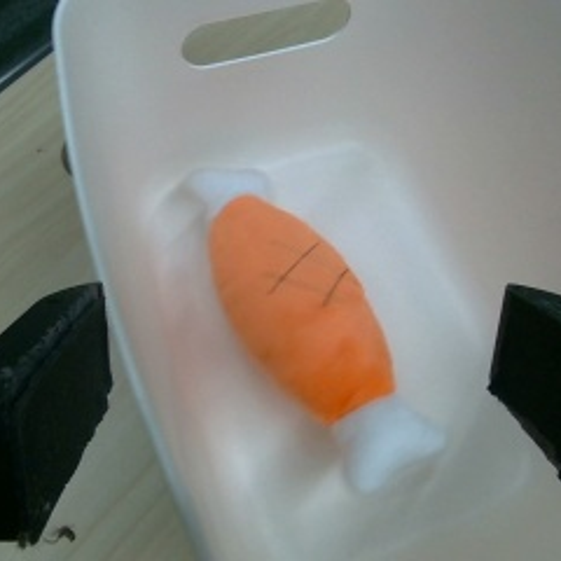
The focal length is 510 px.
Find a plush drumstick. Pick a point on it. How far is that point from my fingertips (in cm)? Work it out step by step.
Where the fingertips would meet: pixel (300, 314), depth ≈ 11.4 cm
Plush drumstick: pixel (293, 298), depth ≈ 23.6 cm
Ahead = object depth − fingertip depth = 23.6 − 11.4 = 12.2 cm
Right of the fingertips ≈ 0.7 cm
Down from the fingertips ≈ 0.0 cm
Total distance = √(ahead² + right² + down²) = √(12.2² + 0.7² + 0.0²) = 12.2 cm
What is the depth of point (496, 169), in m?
0.255
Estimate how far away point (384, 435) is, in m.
0.221
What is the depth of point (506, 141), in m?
0.244
